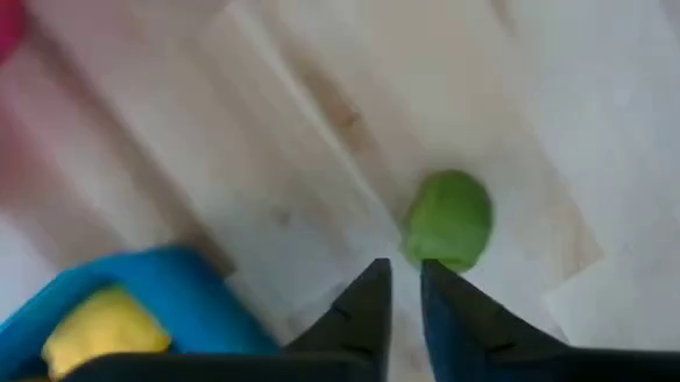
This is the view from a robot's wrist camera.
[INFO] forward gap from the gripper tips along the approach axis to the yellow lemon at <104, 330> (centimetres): 3.7
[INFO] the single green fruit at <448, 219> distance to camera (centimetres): 17.2
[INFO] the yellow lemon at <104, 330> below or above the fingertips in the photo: below
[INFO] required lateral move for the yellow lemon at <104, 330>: left
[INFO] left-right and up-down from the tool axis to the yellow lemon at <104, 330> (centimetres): left by 12.7 / down by 4.7
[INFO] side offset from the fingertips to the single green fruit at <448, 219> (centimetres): right by 2.3
